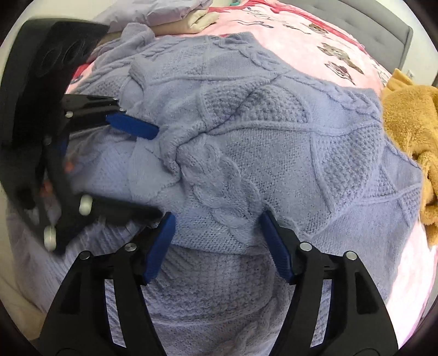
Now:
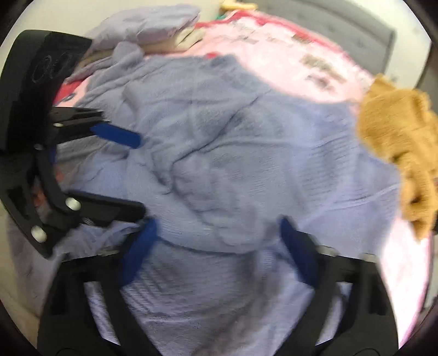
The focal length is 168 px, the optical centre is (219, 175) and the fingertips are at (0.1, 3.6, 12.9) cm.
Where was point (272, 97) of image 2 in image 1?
[292, 78]
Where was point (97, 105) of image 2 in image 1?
[101, 84]
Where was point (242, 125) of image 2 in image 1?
[260, 106]
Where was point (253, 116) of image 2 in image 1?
[272, 97]
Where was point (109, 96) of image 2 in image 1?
[115, 74]
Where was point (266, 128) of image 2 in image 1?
[286, 111]
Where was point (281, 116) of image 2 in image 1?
[302, 98]
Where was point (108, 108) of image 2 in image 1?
[113, 85]
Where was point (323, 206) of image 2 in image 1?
[348, 202]
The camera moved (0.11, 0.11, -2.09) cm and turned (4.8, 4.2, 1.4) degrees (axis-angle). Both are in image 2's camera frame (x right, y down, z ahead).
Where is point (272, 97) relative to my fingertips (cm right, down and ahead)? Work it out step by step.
Match in image 1: (292, 78)
Lens distortion: too large to triangulate
Depth by eye ≈ 19.1 cm
Right of the camera ≈ 6.8 cm
Down from the camera ≈ -10.0 cm
Offset = (right, down, depth) - fingertips = (6.8, -10.0, 19.1) - (0.1, 3.6, 12.9) = (6.7, -13.6, 6.2) cm
Between the fingers? no
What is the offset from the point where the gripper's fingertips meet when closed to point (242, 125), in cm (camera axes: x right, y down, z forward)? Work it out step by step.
Match in image 1: (260, 106)
Lens distortion: small
With the camera's turn undone = (260, 106) rotated by (-4.8, -4.2, -1.4) degrees = (245, 122)
Disparity in x = 245 - 242 = 3 px, too small to triangulate
Depth by eye ≈ 16.1 cm
Right of the camera ≈ 2.3 cm
Down from the camera ≈ -5.1 cm
Offset = (right, down, depth) - fingertips = (2.3, -5.1, 16.1) - (0.1, 3.6, 12.9) = (2.2, -8.7, 3.2) cm
Between the fingers? no
